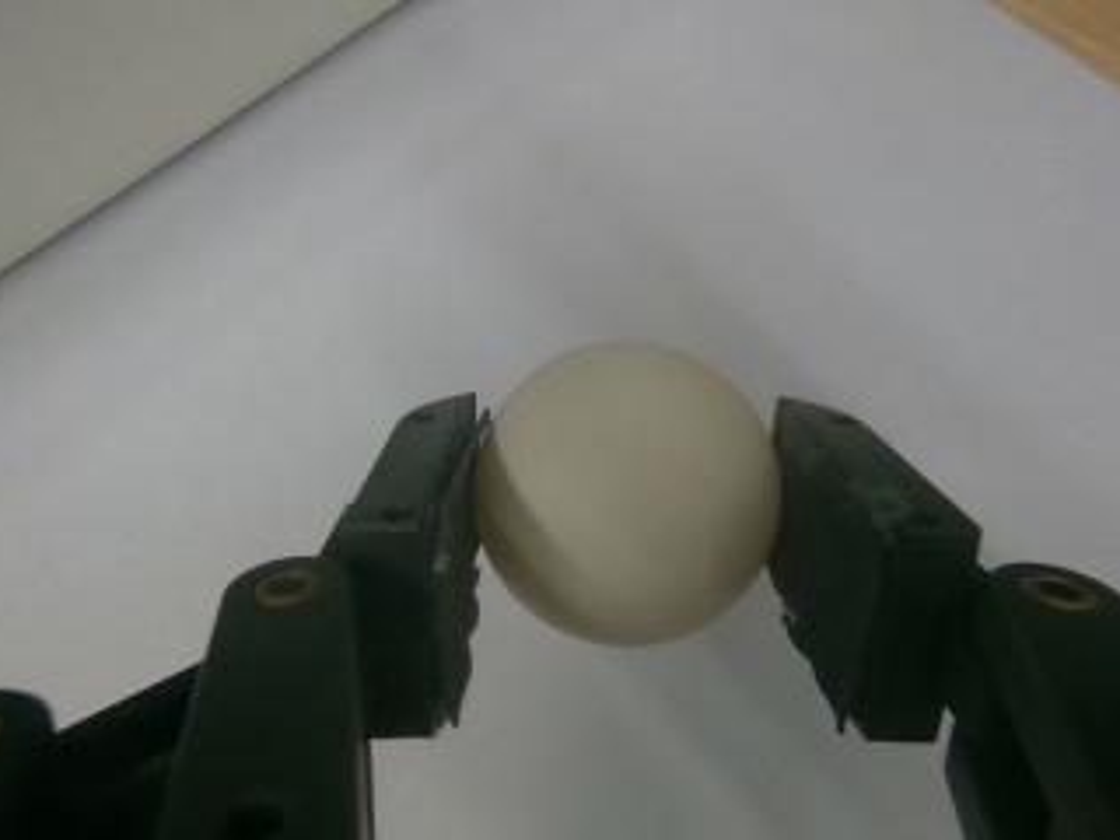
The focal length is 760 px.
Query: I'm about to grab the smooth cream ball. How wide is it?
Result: 0.037 m
